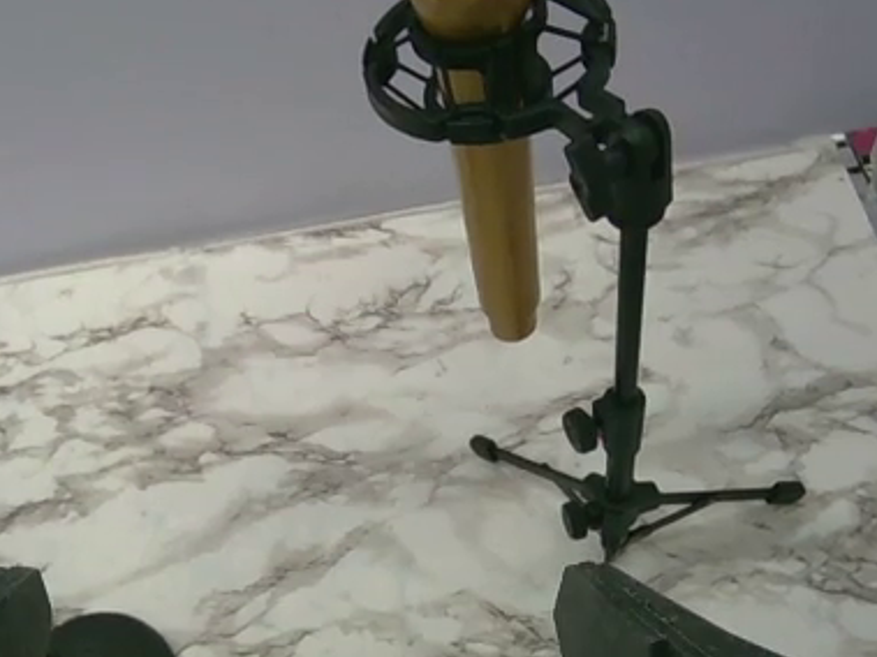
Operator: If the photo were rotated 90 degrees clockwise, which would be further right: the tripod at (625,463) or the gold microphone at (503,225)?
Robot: the gold microphone
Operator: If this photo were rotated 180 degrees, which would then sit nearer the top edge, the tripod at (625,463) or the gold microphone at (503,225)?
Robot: the tripod
